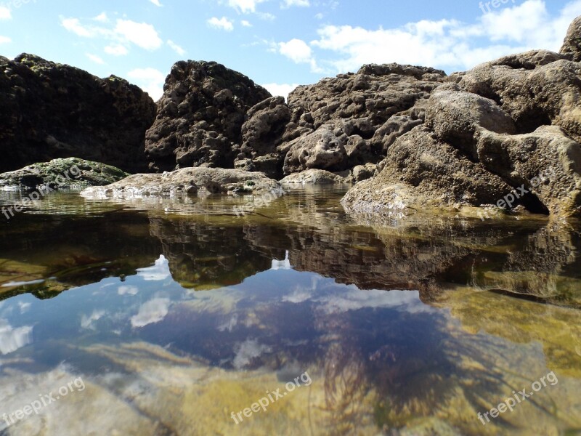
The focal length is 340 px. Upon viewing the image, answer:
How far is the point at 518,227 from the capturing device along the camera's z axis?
4.99 m

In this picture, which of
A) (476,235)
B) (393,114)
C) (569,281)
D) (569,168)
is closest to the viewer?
(569,281)

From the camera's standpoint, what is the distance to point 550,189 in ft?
18.4

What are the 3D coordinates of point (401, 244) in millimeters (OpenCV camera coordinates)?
(1274, 305, 3900)

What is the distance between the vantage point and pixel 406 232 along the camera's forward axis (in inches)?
183

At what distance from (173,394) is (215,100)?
4006 cm

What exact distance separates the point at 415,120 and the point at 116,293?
30.0 meters

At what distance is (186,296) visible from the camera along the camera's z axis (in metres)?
2.41

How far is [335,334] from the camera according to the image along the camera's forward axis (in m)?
1.88

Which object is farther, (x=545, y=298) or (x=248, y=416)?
(x=545, y=298)

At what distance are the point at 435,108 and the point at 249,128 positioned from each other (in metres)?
30.5

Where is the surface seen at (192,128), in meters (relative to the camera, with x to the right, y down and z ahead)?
(-10.72, -9.77, 36.94)

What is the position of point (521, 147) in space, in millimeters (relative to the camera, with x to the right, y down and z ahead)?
(4039, -1236, 5922)

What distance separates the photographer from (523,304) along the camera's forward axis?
217 centimetres

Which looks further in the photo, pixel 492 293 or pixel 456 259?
pixel 456 259

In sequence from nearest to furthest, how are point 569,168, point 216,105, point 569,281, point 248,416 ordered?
point 248,416 < point 569,281 < point 569,168 < point 216,105

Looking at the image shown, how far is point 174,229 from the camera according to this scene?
4992mm

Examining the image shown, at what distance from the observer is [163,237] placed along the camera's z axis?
437 centimetres

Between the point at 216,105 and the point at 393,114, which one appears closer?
the point at 393,114

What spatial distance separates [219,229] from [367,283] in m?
2.83

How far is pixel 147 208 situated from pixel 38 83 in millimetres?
35178

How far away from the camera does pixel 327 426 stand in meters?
1.26

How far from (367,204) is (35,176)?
1523cm
